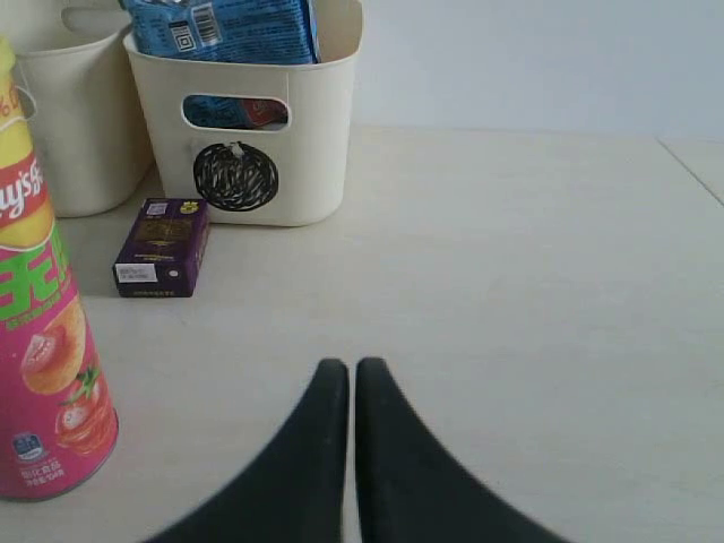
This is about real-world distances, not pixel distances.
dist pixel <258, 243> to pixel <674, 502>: 32.5 centimeters
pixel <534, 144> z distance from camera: 63.1 centimeters
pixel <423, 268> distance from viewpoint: 43.6 centimeters
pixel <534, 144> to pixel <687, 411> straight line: 36.7 centimeters
